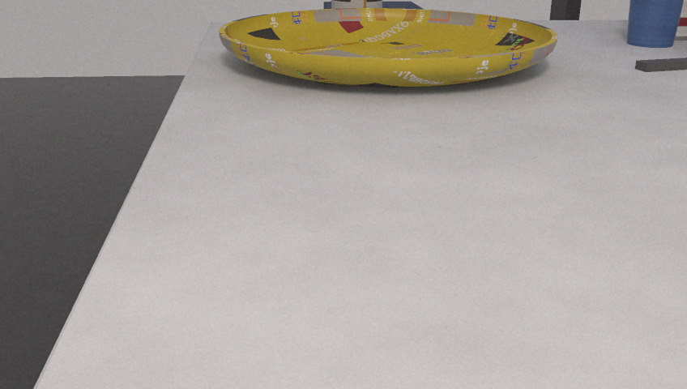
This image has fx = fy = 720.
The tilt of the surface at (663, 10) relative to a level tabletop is 88°.
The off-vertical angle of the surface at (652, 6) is 2°.
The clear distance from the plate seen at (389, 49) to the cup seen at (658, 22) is 127 millimetres.
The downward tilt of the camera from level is 21°.
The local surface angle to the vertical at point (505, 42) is 64°.
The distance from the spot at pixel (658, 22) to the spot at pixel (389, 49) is 255 millimetres.
